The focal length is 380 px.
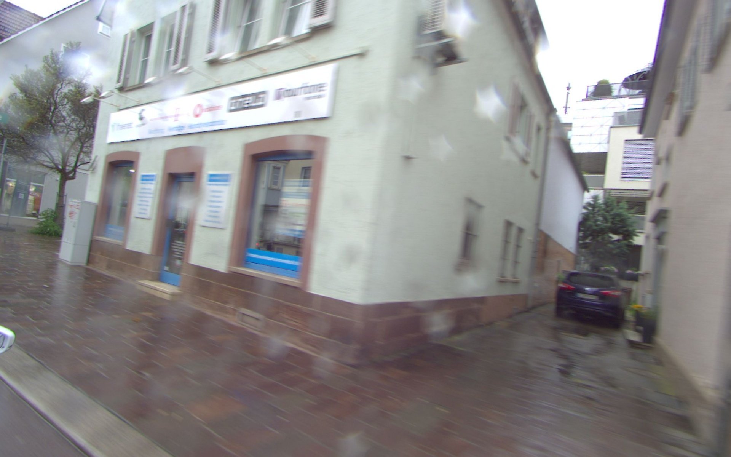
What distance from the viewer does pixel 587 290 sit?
1105 centimetres

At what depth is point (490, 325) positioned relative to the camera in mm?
8547

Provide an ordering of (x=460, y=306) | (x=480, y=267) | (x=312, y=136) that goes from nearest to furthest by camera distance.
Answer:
(x=312, y=136), (x=460, y=306), (x=480, y=267)

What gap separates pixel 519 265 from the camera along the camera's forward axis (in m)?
10.7

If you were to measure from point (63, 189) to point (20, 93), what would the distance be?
3718 mm

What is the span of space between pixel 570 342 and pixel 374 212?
5913 mm

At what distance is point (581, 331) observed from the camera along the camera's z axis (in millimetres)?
9500

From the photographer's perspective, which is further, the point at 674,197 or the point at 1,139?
the point at 1,139

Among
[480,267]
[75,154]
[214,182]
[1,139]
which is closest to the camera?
[214,182]

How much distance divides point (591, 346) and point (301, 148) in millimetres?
6976

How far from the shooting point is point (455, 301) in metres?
6.77

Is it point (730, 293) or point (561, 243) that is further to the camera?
point (561, 243)

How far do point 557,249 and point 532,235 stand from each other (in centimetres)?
495

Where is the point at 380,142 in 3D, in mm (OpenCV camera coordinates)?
(164, -1112, 4492)

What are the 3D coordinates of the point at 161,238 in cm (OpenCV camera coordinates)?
(-400, -1, 729)

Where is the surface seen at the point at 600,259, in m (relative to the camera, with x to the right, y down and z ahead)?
(12.53, 1.07, 20.20)

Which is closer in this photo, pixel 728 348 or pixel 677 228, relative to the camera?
pixel 728 348

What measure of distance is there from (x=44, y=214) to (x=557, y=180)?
22537 mm

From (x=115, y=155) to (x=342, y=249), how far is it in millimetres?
7176

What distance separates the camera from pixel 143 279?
24.1ft

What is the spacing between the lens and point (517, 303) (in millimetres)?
10710

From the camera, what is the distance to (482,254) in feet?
25.5

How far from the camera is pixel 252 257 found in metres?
5.85
